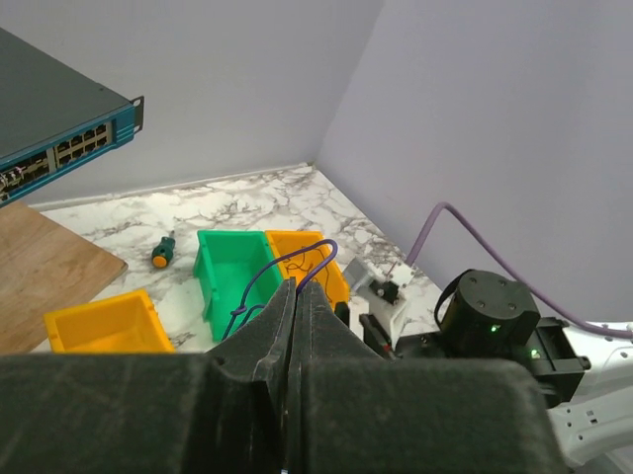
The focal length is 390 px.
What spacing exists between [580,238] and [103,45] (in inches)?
33.98

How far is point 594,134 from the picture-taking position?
658 millimetres

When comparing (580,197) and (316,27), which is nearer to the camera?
(580,197)

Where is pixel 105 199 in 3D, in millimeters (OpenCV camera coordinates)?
(-402, -79, 723)

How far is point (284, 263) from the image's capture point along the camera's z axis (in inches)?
30.13

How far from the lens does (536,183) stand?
29.12 inches

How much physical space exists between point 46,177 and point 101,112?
0.079 m

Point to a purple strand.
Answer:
(287,256)

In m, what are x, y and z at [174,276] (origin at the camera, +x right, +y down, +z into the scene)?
(-0.248, 0.059, 0.662)

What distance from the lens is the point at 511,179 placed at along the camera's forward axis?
2.524 feet

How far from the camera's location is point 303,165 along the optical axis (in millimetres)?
1083

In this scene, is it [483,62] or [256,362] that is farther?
[483,62]

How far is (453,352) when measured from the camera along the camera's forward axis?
35.6cm

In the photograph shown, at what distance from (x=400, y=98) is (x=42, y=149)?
75.6 cm

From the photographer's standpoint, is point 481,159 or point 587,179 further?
point 481,159

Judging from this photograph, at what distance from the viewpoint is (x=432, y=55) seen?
817 millimetres

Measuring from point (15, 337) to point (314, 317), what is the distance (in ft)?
1.829

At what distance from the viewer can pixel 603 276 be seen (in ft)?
2.296
